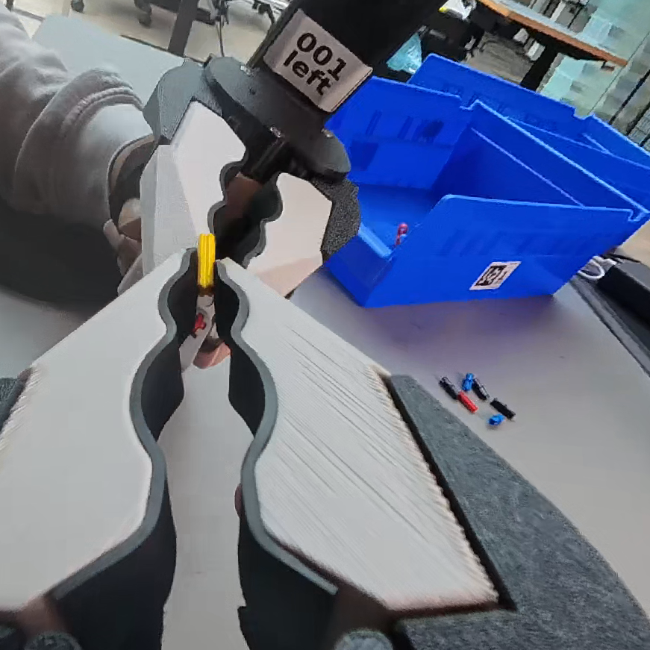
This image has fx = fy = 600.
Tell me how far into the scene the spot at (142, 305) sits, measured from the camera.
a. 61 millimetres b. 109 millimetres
b.
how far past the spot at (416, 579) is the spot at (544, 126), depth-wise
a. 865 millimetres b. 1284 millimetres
a.
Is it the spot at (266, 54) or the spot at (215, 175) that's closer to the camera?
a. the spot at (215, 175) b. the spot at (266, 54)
a.
